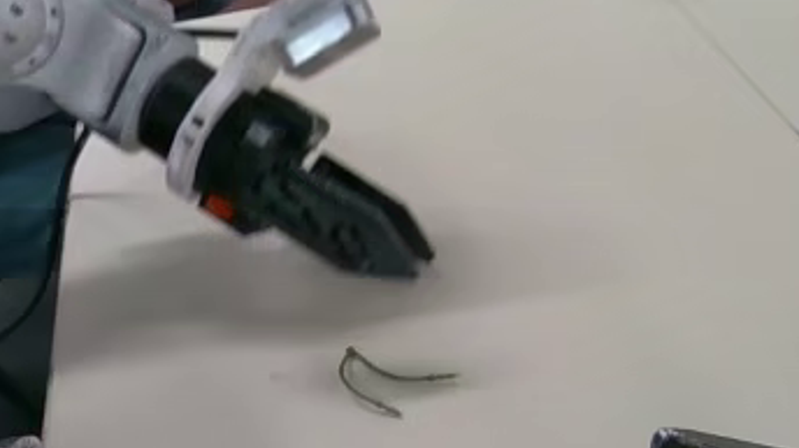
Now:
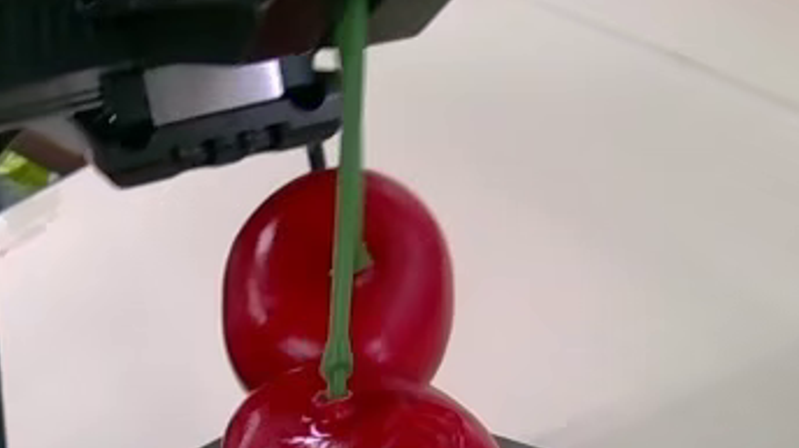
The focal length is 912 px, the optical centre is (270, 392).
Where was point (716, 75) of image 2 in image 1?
out of view
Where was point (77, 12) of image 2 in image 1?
moved
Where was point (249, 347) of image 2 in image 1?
moved
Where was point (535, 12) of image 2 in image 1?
[681, 24]
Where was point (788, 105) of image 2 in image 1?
out of view
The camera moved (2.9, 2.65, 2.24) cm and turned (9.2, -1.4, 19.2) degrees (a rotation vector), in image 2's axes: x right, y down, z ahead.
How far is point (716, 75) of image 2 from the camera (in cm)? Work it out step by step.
In image 1: out of view, so can't triangulate
Depth by eye ≈ 43.8 cm
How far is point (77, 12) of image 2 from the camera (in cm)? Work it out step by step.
In image 1: it moved, so can't triangulate
Depth by eye ≈ 10.4 cm
